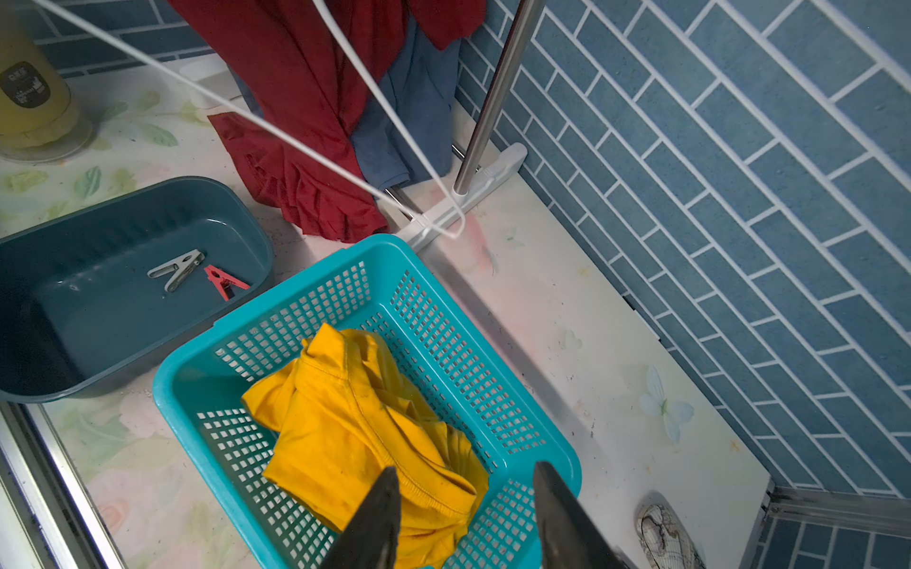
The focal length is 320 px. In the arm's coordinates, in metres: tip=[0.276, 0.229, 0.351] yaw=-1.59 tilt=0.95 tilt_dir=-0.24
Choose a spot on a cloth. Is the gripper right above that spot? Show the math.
Cloth: at (356, 421)
Spot straight below the gripper: (378, 465)
Error right in the image ≈ -0.033 m
Error up in the image ≈ 0.035 m
Image right, in the arm's axes = (cos(yaw), sin(yaw)) = (cos(-1.59), sin(-1.59)) = (-0.019, -1.000)
Image up, in the arm's axes = (-sin(yaw), cos(yaw)) = (1.000, -0.019)
Move = error right × image right + error up × image up = -0.033 × (-0.019, -1.000) + 0.035 × (1.000, -0.019) = (0.036, 0.032) m
Goal = tip + move = (0.276, 0.229) + (0.036, 0.032) = (0.312, 0.261) m
Length of the move = √(0.036² + 0.032²) = 0.048 m
Lined up (within 0.02 m)? 0.048 ≥ 0.02, so no
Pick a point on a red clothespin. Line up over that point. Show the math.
Red clothespin: at (219, 277)
Spot straight below the gripper: (378, 465)
Error right in the image ≈ -0.216 m
Error up in the image ≈ 0.192 m
Image right, in the arm's axes = (cos(yaw), sin(yaw)) = (cos(-1.59), sin(-1.59)) = (-0.019, -1.000)
Image up, in the arm's axes = (-sin(yaw), cos(yaw)) = (1.000, -0.019)
Move = error right × image right + error up × image up = -0.216 × (-0.019, -1.000) + 0.192 × (1.000, -0.019) = (0.196, 0.212) m
Goal = tip + move = (0.276, 0.229) + (0.196, 0.212) = (0.472, 0.441) m
Length of the move = √(0.196² + 0.212²) = 0.289 m
Lined up to begin with (within 0.02 m)? 0.289 ≥ 0.02, so no
